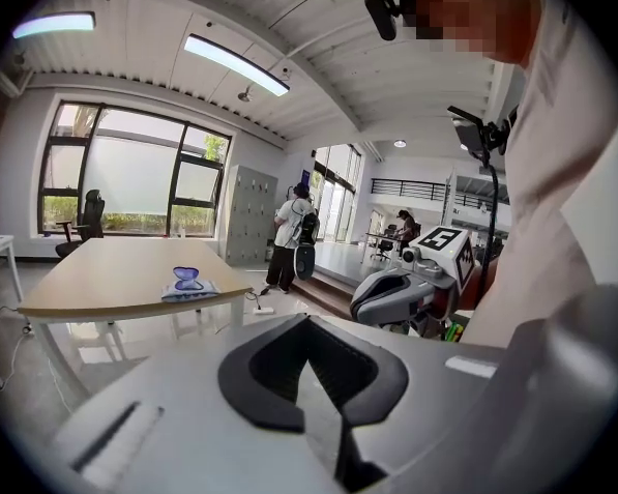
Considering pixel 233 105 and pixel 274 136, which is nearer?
pixel 233 105

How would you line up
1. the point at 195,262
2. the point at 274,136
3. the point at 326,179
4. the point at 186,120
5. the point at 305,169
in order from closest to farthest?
the point at 195,262, the point at 186,120, the point at 274,136, the point at 305,169, the point at 326,179

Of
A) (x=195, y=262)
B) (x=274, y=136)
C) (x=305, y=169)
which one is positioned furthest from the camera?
(x=305, y=169)

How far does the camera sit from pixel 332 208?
5.593 meters

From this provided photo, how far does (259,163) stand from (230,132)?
0.915 metres

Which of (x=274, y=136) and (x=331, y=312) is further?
(x=274, y=136)

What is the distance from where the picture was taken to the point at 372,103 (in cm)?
162.7

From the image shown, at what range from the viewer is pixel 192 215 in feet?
8.931

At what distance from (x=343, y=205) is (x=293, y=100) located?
411.7cm

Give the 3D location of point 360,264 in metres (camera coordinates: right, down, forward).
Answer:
(1.234, 0.426, 3.638)

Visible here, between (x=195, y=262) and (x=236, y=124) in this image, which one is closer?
(x=195, y=262)

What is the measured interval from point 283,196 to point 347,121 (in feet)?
7.658

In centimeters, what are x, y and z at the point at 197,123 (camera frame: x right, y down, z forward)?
(-213.9, -234.6, 209.4)

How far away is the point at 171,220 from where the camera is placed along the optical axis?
242.4 centimetres

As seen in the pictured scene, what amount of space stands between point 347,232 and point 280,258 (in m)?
4.183

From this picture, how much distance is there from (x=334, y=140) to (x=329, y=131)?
0.270 m

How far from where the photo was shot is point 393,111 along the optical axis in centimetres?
165.9

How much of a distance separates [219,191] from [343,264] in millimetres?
3060

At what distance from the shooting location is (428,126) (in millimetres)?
1541

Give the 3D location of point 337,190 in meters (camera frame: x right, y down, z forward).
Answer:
(1.055, -2.057, 5.404)

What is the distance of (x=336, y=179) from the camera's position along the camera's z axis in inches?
207.13

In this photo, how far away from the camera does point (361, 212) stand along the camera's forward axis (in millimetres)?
5870

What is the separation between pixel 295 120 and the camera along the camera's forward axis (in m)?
2.448
